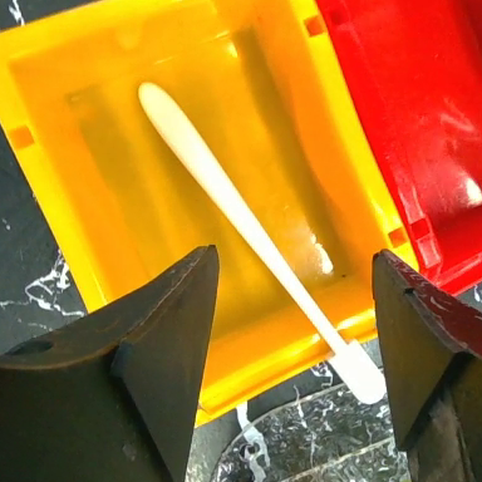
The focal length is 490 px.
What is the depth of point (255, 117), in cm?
25.6
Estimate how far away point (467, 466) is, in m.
0.069
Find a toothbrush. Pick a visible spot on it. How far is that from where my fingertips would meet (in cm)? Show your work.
Where the fingertips would meet: pixel (293, 256), depth ≈ 14.9 cm
Toothbrush: pixel (352, 363), depth ≈ 21.9 cm
Forward = object depth - fingertip depth = 21.9 - 14.9 = 7.0 cm
Right of the fingertips ≈ 2.6 cm
Down from the fingertips ≈ 5.7 cm
Distance = sqrt(forward^2 + right^2 + down^2) = sqrt(7.0^2 + 2.6^2 + 5.7^2) = 9.4 cm
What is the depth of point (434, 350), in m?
0.081
